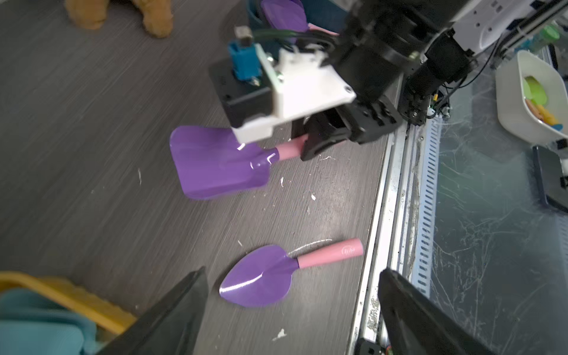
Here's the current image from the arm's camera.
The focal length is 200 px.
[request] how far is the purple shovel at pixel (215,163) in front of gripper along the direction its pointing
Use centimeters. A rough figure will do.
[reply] Approx. 11 cm.
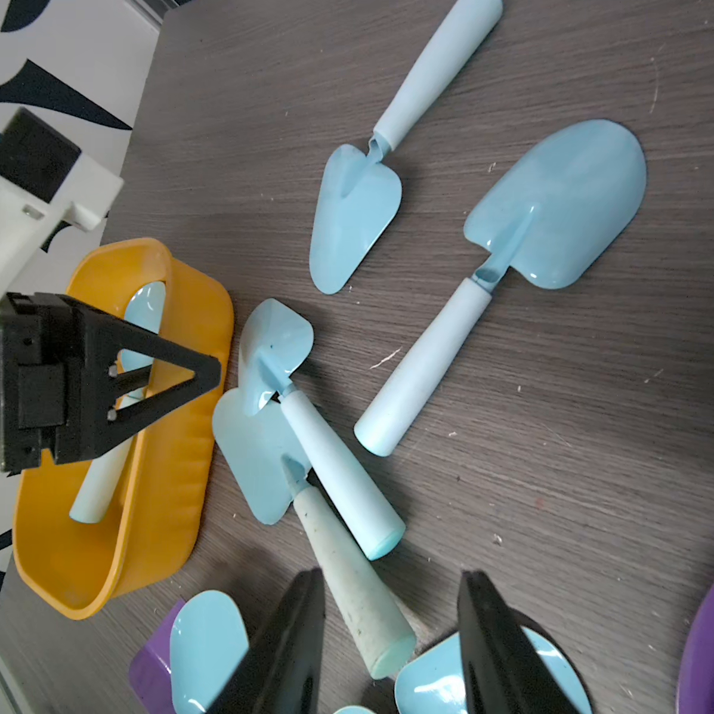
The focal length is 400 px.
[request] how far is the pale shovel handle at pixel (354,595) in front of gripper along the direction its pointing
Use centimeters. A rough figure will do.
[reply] Approx. 7 cm.
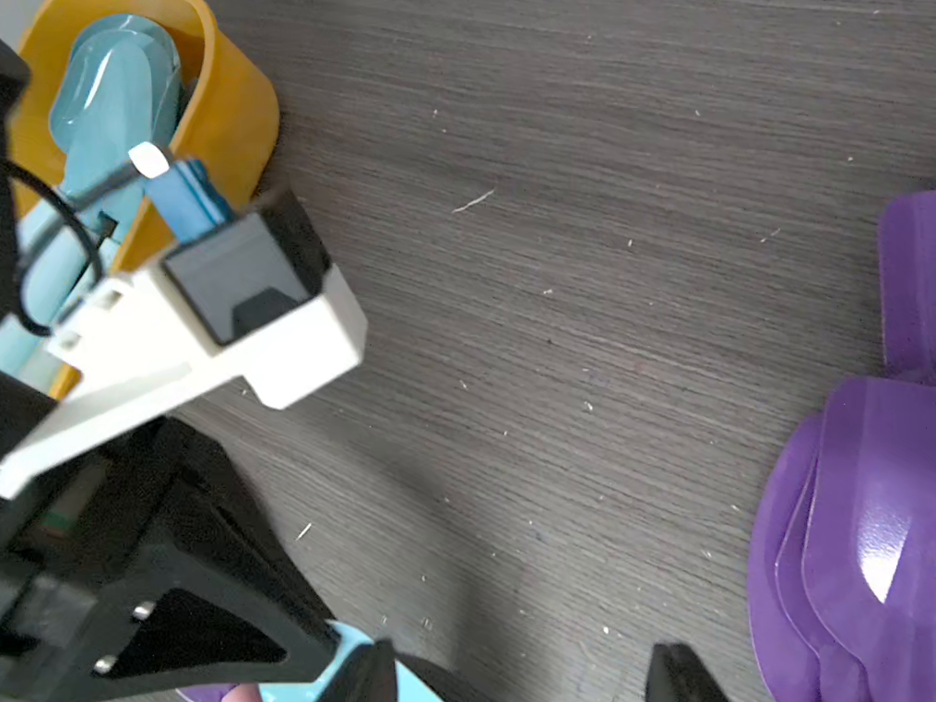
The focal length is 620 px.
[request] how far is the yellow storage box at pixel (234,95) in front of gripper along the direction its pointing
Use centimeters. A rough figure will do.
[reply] Approx. 27 cm.
